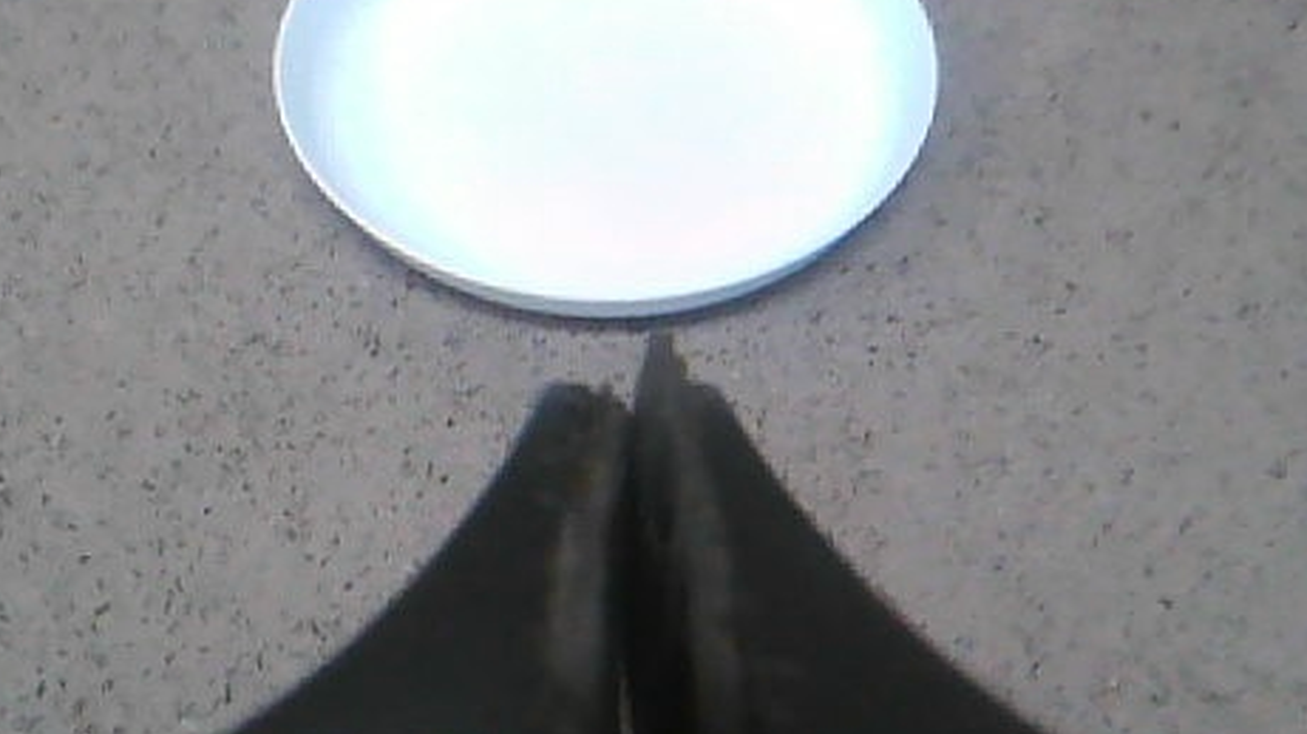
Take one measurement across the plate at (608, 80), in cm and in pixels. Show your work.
Actual span ~ 18.2 cm
Edges: (276, 82), (937, 82)
Span in pixels = 937 - 276 = 661 px
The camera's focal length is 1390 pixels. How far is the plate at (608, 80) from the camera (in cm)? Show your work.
Distance from the camera = focal length * actual span / span in pixels = 1390 * 18.2 / 661 = 38.3 cm
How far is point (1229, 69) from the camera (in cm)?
41.7
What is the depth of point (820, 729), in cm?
6.9
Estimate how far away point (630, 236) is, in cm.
36.9
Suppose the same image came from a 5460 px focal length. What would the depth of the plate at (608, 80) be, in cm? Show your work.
Distance from the camera = focal length * actual span / span in pixels = 5460 * 18.2 / 661 = 150.3 cm
